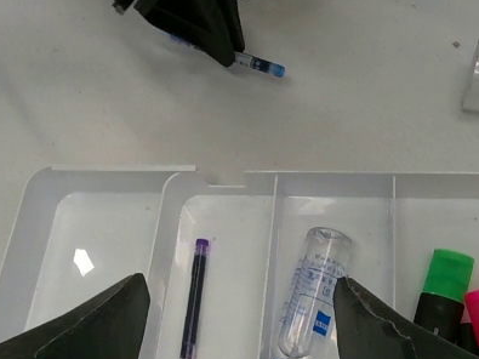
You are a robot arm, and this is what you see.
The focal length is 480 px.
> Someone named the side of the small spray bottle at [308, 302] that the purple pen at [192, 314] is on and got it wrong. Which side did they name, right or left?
right
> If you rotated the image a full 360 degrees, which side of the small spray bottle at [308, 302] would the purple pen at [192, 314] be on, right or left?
left
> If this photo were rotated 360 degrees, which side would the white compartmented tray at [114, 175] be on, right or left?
left
